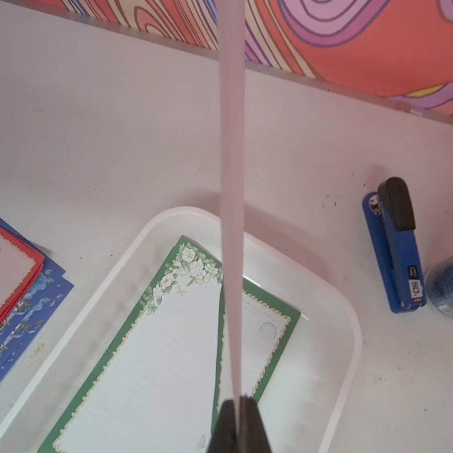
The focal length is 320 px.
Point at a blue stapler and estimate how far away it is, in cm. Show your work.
Location: (385, 204)
Opposite edges: (374, 251), (415, 240)
Apparent size = √((415 − 374)² + (251 − 240)²) = 42 px
Actual size ≈ 5.1 cm
Distance from the camera = focal length × actual size / apparent size = 320 × 5.1 / 42 = 38.9 cm
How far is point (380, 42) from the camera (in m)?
0.487
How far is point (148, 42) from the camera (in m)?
0.532
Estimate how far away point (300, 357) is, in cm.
36.6
